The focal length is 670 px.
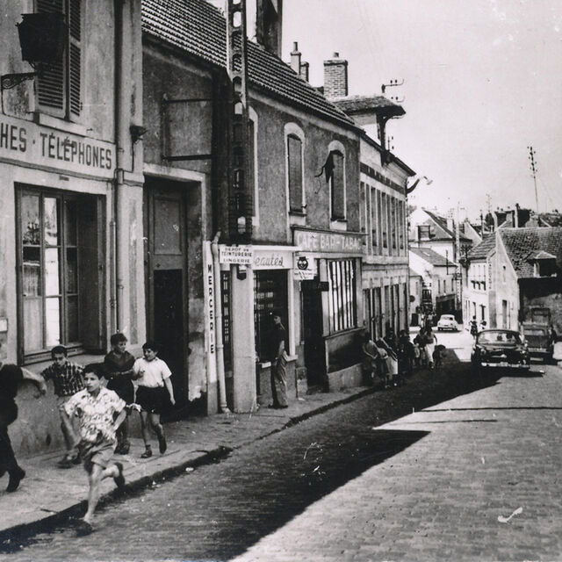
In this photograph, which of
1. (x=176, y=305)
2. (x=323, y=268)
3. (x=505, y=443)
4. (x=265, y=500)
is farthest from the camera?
(x=323, y=268)

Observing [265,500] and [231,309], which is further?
[231,309]

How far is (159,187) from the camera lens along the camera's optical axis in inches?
465

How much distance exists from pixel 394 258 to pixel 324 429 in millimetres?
18396

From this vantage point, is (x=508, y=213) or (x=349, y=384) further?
(x=508, y=213)

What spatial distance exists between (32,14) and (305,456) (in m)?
6.56

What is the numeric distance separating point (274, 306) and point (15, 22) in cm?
872

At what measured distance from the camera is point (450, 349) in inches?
1654

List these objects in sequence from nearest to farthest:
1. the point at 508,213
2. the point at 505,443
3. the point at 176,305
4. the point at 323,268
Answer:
1. the point at 505,443
2. the point at 176,305
3. the point at 323,268
4. the point at 508,213

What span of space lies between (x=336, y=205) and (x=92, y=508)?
13949mm

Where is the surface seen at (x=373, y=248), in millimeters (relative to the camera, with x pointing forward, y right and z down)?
(25469, 3502, -1245)

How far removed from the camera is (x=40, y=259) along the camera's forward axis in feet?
28.6

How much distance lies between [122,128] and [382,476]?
6.10 m

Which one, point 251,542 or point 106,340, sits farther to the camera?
point 106,340

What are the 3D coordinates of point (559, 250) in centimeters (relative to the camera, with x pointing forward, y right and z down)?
(4369, 1808, -196)

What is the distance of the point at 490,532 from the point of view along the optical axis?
5.93m

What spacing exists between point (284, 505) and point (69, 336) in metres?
4.17

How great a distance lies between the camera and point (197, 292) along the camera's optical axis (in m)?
12.4

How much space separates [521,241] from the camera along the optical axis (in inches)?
1780

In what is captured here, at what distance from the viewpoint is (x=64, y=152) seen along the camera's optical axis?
8.75 meters

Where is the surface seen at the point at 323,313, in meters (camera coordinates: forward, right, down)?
(17.53, 1.11, 0.83)

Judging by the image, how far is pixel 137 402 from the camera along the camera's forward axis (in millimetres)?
8891

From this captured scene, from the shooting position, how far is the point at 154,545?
5.71 metres
